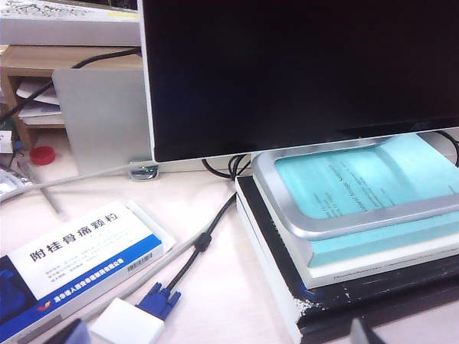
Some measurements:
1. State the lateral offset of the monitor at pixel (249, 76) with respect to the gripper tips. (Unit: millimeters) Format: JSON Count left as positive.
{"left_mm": -6}
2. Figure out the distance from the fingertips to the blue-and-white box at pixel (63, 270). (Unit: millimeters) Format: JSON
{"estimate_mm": 339}
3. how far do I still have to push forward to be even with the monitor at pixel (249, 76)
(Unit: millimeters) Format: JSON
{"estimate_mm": 196}
